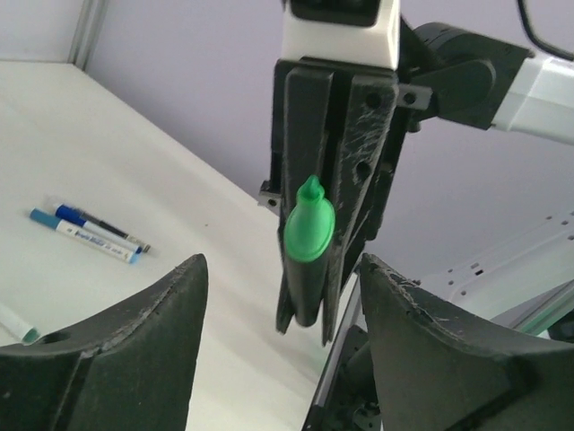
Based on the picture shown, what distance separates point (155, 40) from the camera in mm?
758

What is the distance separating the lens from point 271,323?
1.624 feet

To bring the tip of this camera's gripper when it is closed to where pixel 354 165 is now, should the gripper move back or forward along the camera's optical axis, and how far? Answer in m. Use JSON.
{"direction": "forward", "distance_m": 0.034}

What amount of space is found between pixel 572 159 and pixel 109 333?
2.369ft

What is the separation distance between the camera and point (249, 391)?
0.40m

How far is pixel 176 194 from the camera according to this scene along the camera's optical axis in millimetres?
609

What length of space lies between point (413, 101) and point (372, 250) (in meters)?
0.58

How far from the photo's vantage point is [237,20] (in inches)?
27.46

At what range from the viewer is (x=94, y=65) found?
2.674 feet

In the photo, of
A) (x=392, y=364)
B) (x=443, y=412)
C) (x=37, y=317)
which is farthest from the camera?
(x=37, y=317)

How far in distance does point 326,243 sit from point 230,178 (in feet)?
2.23

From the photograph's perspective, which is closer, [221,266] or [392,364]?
[392,364]

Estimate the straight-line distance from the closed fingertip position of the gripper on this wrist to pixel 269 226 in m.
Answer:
0.53

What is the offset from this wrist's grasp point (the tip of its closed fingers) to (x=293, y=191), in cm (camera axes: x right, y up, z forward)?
(0.4, 3.0, 4.2)

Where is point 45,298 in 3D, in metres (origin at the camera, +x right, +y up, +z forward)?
(-0.228, -0.078, 0.362)

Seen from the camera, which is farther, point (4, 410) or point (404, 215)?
point (404, 215)

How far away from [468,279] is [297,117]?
0.30 m

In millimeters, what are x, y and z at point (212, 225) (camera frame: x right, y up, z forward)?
(-115, -16, 593)

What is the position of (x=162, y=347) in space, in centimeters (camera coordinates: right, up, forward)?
(-2.9, -3.1, 9.0)

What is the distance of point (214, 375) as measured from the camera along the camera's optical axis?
1.292ft

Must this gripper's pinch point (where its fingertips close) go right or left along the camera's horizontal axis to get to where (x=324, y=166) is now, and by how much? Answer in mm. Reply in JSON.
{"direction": "right", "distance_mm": 19}

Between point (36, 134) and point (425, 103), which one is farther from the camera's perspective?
point (36, 134)

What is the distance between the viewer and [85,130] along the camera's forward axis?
0.61 m

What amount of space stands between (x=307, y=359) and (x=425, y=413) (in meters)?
0.43

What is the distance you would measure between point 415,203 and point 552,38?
318mm

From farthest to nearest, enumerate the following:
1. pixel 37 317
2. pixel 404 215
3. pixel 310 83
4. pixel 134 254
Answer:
pixel 404 215 → pixel 134 254 → pixel 37 317 → pixel 310 83

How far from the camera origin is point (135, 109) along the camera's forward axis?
817mm
